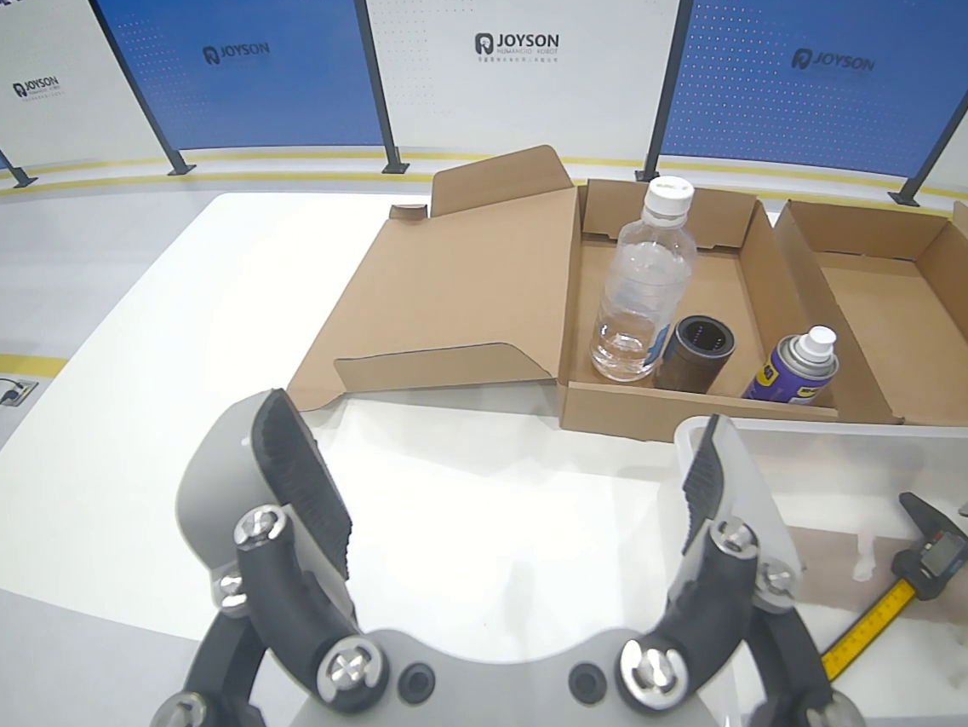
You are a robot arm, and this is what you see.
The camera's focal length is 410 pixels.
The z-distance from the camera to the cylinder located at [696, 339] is 36.0 centimetres.
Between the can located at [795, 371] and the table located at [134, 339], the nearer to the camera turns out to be the can.
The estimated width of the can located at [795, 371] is 4.5 centimetres.
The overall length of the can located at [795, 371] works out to 6.4 centimetres.
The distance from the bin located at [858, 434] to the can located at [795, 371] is 5.7 centimetres.
